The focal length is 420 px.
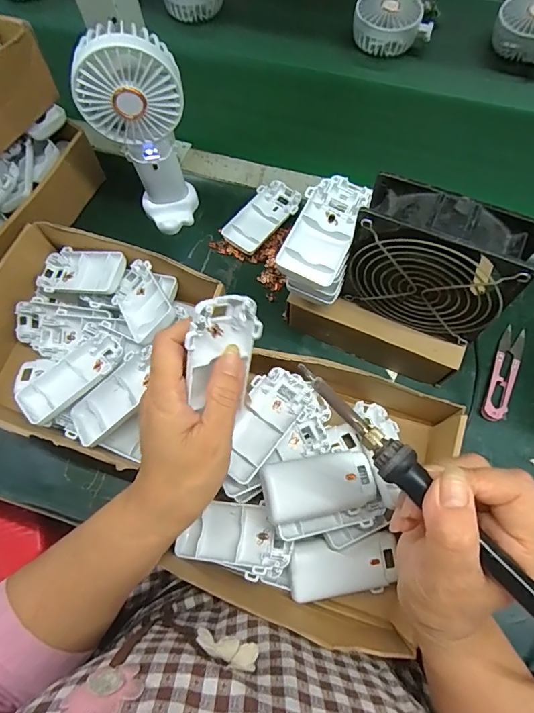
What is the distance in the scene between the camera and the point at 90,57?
0.314 m

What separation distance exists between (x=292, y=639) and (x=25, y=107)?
0.526 m

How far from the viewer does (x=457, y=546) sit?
7.76 inches

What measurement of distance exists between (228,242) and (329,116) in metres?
0.281

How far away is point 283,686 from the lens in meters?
0.243

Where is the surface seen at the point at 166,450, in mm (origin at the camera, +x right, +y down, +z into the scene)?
(-60, 56, 250)

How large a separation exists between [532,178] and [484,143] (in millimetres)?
95

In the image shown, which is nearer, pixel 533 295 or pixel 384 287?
pixel 384 287

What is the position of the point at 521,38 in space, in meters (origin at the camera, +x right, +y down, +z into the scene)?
(0.331, -0.412, 0.544)

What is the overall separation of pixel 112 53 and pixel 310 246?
20.9cm

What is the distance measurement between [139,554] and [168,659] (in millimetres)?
60

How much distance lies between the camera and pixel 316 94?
1.894ft

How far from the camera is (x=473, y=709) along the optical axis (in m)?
0.246

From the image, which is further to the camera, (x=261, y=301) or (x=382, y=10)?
(x=382, y=10)

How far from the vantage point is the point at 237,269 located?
462 mm

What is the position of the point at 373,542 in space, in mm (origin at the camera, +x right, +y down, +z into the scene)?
(86, 150, 338)

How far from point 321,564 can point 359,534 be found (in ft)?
0.130

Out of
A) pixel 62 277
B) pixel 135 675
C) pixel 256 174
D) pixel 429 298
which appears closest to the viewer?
pixel 135 675

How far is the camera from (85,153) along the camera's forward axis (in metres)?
0.462

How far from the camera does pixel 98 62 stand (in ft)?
1.044

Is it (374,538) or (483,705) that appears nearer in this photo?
(483,705)

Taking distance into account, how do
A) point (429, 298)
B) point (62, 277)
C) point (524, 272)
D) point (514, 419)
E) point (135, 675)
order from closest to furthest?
point (135, 675) < point (524, 272) < point (429, 298) < point (514, 419) < point (62, 277)

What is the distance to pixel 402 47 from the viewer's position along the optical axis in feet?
1.867
